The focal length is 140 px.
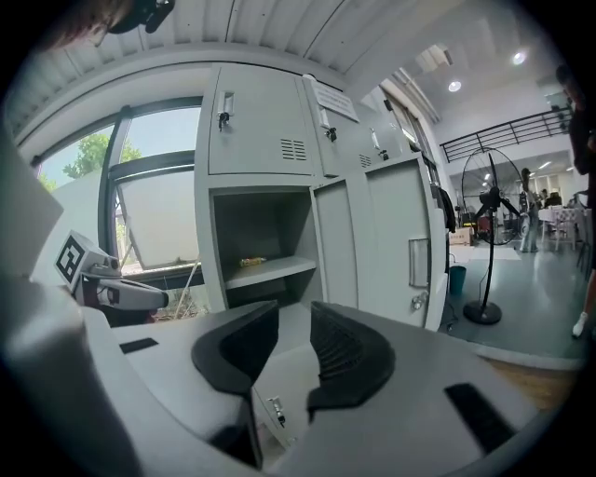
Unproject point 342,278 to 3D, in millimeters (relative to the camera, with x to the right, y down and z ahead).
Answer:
(111, 108, 328)

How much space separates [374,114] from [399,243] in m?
0.737

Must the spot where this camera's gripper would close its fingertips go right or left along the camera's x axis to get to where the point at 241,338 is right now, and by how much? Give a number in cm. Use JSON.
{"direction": "left", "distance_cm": 2.3}

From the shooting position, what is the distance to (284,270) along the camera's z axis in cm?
37.3

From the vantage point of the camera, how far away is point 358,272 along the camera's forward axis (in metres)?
0.290

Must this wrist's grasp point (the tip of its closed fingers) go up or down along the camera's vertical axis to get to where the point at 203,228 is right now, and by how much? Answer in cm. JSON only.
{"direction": "up", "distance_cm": 6.4}

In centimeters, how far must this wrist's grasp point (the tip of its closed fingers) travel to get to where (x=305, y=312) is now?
46.8

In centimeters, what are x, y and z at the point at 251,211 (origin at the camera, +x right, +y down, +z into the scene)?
(-22.6, -11.2, 67.8)

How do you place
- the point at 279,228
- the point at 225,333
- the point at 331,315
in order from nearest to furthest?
the point at 225,333 < the point at 331,315 < the point at 279,228

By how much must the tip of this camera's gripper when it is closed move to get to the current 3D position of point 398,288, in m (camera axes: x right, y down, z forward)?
(0.213, 0.057, 0.134)

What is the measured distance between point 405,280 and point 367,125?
63.7cm

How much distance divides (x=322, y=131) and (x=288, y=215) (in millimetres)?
329

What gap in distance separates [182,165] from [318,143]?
3.363 feet

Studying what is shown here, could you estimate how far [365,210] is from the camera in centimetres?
26.7

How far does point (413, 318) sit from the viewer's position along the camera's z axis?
0.711 ft

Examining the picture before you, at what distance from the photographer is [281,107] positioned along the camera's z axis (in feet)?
1.074

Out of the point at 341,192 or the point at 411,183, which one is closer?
the point at 411,183

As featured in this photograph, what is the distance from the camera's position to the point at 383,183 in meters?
0.244

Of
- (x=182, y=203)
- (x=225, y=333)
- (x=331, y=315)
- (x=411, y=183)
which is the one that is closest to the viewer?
(x=225, y=333)

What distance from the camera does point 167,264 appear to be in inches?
31.95

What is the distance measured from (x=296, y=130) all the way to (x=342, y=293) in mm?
455

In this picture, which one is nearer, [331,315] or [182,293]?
[331,315]

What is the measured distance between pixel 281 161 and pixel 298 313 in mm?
517

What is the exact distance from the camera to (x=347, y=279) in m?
0.318

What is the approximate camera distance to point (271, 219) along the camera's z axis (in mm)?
721

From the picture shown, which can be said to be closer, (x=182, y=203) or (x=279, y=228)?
(x=279, y=228)

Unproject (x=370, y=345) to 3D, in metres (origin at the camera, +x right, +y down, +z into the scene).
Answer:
(0.033, 0.050, 0.050)
